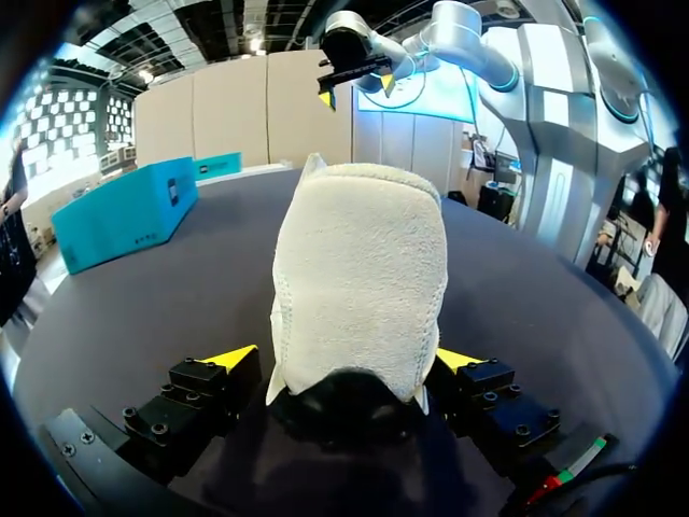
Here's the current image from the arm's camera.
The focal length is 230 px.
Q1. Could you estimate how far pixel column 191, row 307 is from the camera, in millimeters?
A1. 182 millimeters

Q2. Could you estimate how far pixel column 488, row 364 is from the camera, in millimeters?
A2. 69 millimeters

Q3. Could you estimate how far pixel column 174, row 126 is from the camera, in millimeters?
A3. 1500 millimeters

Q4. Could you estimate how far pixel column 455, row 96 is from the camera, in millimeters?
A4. 1352 millimeters

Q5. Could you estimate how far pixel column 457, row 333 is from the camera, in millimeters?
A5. 161 millimeters

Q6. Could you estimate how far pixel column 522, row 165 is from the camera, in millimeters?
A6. 550 millimeters

